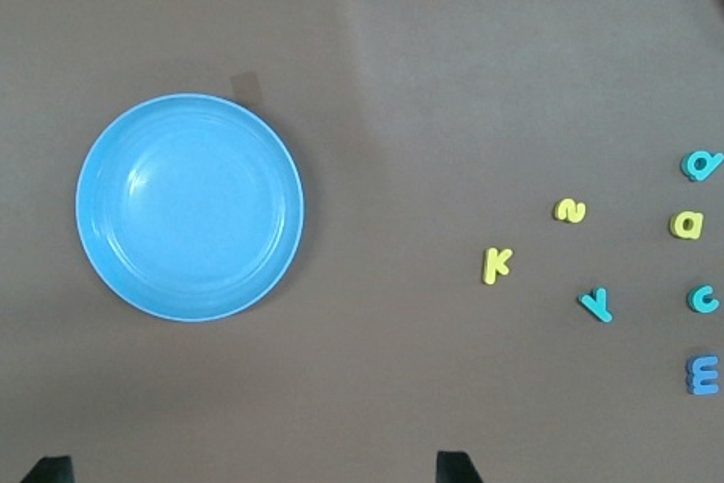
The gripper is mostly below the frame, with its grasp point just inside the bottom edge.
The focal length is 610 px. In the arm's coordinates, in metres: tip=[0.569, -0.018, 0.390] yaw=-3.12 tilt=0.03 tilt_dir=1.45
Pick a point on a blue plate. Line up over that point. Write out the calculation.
Blue plate: at (188, 207)
Where the gripper would land: (287, 255)
Gap right in the image ≈ -0.088 m
Gap up in the image ≈ 0.043 m
Image right, in the arm's axes = (cos(yaw), sin(yaw)) = (cos(-3.12), sin(-3.12)) = (-1.000, -0.022)
Image up, in the arm's axes = (-sin(yaw), cos(yaw)) = (0.022, -1.000)
Move = gap right * image right + gap up * image up = -0.088 * (-1.000, -0.022) + 0.043 * (0.022, -1.000) = (0.089, -0.041) m
Goal = tip + move = (0.569, -0.018) + (0.089, -0.041) = (0.658, -0.059) m
Distance to move = sqrt(0.089^2 + (-0.041)^2) = 0.098 m
Lined up to begin with (within 0.02 m)? 0.098 >= 0.02, so no
